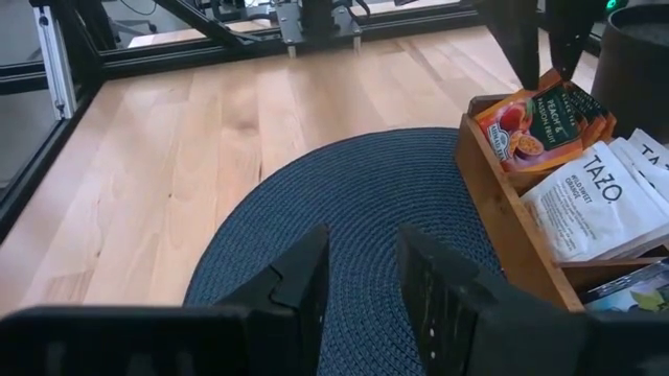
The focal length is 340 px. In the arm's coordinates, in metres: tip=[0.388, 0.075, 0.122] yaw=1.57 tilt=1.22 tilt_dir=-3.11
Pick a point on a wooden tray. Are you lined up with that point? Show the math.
Wooden tray: at (549, 278)
Where the gripper would land if lowered vertically: below the image
Offset right in the image ≈ 0.099 m
Offset up in the image ≈ 0.037 m
Image right, in the arm's axes = (cos(yaw), sin(yaw)) = (cos(1.57), sin(1.57)) = (0.001, 1.000)
Image up, in the arm's axes = (-sin(yaw), cos(yaw)) = (-1.000, 0.001)
Move = offset right × image right + offset up × image up = 0.099 × (0.001, 1.000) + 0.037 × (-1.000, 0.001) = (-0.037, 0.099) m
Target = tip + move = (0.388, 0.075) + (-0.037, 0.099) = (0.351, 0.174) m
Length of the move = √((-0.037)² + 0.099²) = 0.106 m
Lined up (within 0.02 m)? 0.106 ≥ 0.02, so no
